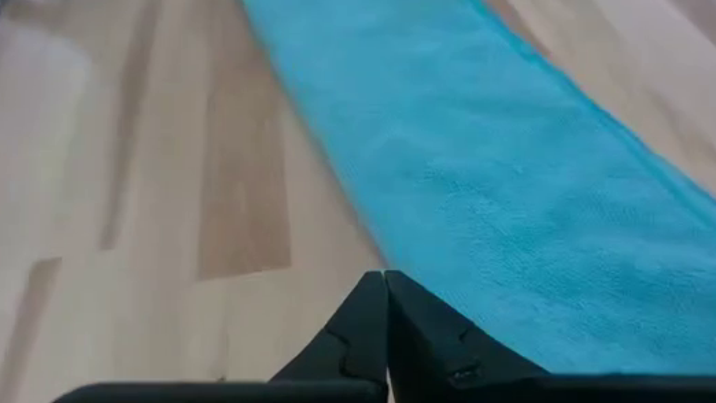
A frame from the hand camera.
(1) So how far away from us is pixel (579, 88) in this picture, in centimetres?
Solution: 26.6 cm
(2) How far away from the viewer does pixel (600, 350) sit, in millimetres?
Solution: 177 mm
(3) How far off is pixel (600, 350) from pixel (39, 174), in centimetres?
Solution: 30.6 cm
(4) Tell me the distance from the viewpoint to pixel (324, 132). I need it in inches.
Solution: 10.1 in
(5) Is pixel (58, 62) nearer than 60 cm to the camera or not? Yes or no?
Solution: Yes
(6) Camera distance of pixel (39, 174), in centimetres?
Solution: 25.6 cm
